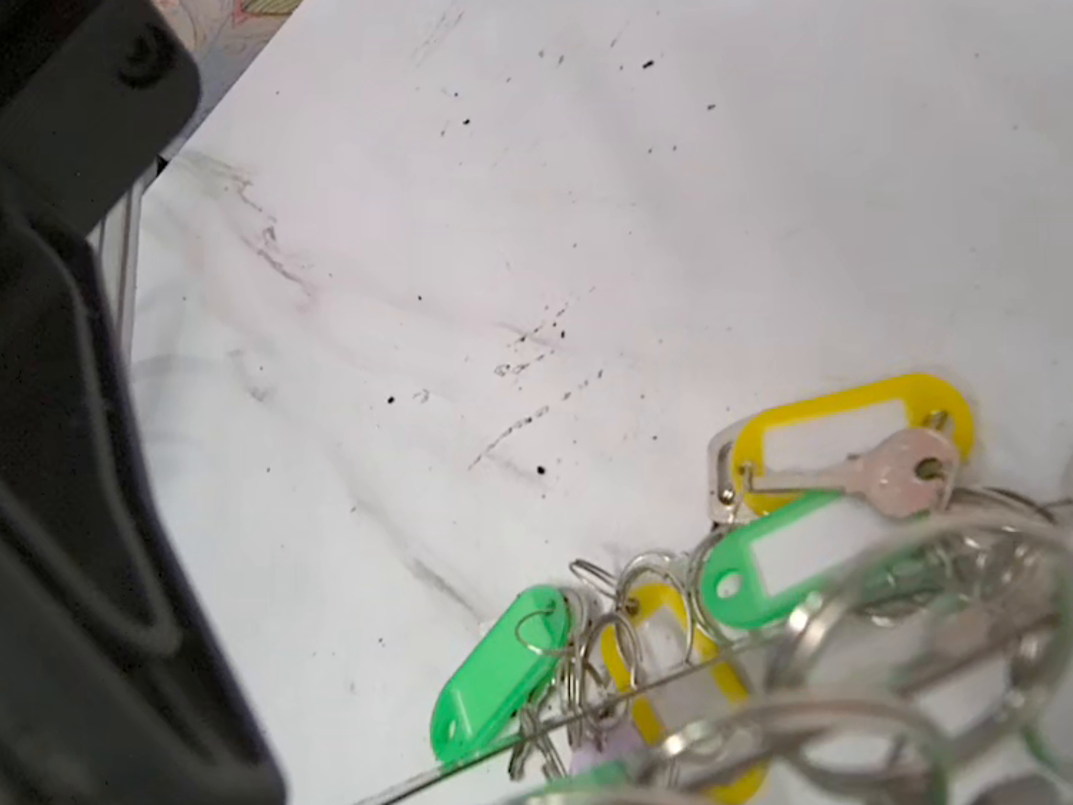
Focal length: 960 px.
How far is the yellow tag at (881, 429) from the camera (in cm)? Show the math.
Real size ~ 5.0 cm
Endpoints: (732, 470), (969, 406)
Size in pixels = sqrt((969 - 732)**2 + (470 - 406)**2) = 245 px
Depth = focal length * real size / size in pixels = 960 * 5.0 / 245 = 19.6 cm
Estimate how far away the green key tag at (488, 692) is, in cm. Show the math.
Real size ~ 5.0 cm
Endpoints: (435, 756), (568, 597)
Size in pixels = sqrt((568 - 435)**2 + (756 - 597)**2) = 207 px
Depth = focal length * real size / size in pixels = 960 * 5.0 / 207 = 23.2 cm
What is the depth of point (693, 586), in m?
0.20
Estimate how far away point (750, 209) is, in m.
0.24
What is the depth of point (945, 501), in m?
0.18
